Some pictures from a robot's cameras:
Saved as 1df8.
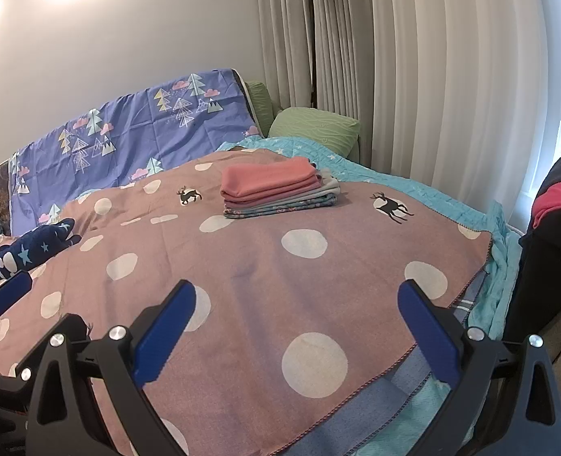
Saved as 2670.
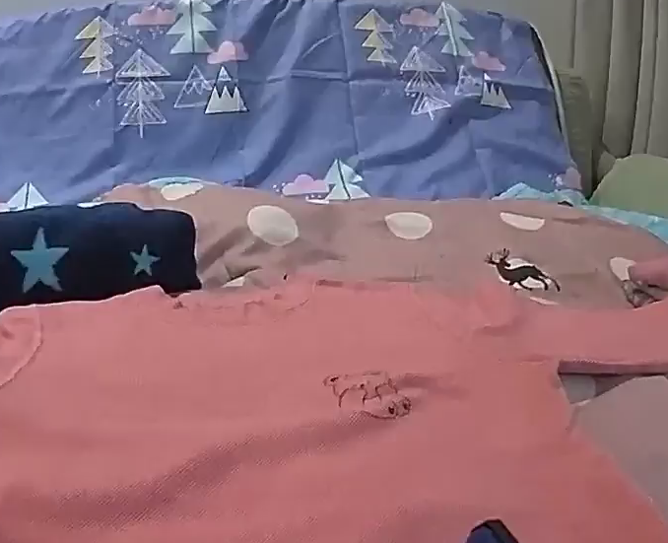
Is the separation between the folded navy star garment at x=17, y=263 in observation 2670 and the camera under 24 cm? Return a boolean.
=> false
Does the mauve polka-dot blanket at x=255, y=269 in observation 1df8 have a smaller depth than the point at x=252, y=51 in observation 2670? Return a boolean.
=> true
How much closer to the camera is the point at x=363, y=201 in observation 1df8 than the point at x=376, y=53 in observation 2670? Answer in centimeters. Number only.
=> 77.3
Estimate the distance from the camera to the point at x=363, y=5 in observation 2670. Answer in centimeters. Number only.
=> 125.8
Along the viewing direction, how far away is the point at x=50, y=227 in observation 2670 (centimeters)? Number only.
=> 49.3
